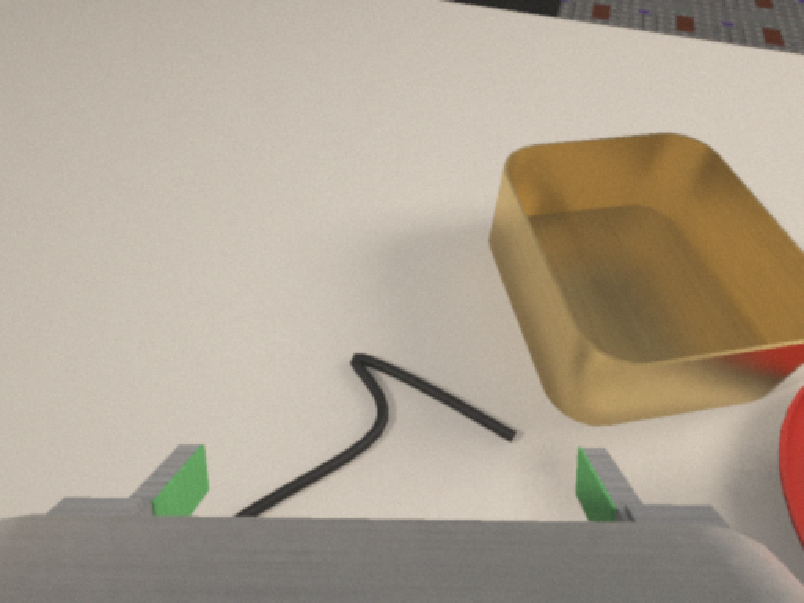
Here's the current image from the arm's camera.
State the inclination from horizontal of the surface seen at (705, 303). 0 degrees.
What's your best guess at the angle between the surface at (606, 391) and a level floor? 90 degrees.
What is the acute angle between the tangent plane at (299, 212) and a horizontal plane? 0 degrees.
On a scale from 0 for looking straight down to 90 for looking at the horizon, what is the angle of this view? 38 degrees.
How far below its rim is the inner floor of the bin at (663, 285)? 56 mm.
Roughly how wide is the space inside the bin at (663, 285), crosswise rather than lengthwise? 126 mm.
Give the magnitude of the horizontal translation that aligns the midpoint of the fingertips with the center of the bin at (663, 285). 202 mm.
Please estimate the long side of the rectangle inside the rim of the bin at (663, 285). 149 mm.
